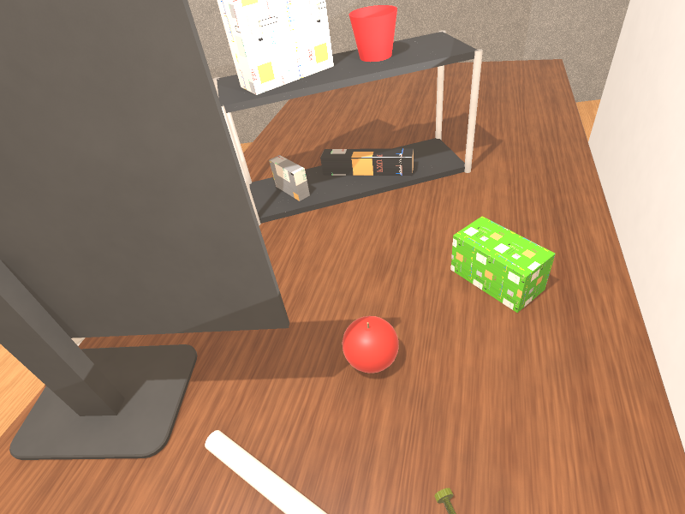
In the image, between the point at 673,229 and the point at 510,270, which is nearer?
the point at 510,270

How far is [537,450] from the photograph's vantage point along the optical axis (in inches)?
19.02

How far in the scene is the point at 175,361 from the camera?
62.5 cm

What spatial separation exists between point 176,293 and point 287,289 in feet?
0.977

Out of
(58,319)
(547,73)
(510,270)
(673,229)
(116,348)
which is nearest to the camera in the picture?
(58,319)

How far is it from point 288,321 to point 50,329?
0.869 ft

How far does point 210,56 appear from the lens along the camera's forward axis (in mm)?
2542

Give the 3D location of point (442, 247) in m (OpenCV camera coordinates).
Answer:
(0.180, -0.018, 0.758)

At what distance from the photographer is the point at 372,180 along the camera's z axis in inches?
36.49

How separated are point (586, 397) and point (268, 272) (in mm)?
424

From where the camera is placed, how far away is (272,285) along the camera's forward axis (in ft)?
1.396

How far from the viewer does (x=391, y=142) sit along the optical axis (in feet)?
3.522

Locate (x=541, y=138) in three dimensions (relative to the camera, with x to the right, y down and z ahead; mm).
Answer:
(476, -283, 1001)

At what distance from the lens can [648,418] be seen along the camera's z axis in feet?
1.623

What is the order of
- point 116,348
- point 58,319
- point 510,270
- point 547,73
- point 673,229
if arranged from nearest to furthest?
point 58,319 → point 510,270 → point 116,348 → point 673,229 → point 547,73

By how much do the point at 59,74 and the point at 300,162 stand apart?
77.6cm

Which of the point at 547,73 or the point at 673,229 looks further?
the point at 547,73

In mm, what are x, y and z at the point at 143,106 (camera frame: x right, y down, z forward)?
(-144, -109, 304)

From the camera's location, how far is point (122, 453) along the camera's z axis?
1.734 ft

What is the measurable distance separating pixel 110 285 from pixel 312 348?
0.294 metres

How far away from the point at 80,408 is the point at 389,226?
1.886ft

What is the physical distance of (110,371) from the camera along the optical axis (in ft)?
2.056
